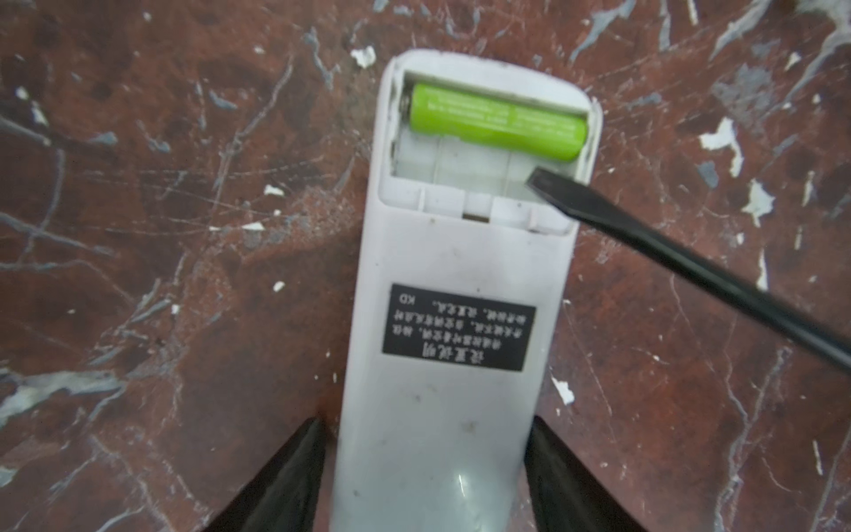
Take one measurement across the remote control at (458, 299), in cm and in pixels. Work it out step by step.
Physical span ~ 5.2 cm
Opposite edges: (356, 288), (558, 311)
Apparent span = sqrt((558 - 356)**2 + (311 - 288)**2) = 203 px
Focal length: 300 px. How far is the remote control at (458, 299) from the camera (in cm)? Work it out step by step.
Distance = focal length * physical span / apparent span = 300 * 5.2 / 203 = 7.7 cm
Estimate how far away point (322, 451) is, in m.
0.094
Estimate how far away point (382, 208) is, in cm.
7.0
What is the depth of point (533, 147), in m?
0.072
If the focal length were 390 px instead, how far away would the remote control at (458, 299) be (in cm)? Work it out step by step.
Distance = focal length * physical span / apparent span = 390 * 5.2 / 203 = 10.0 cm
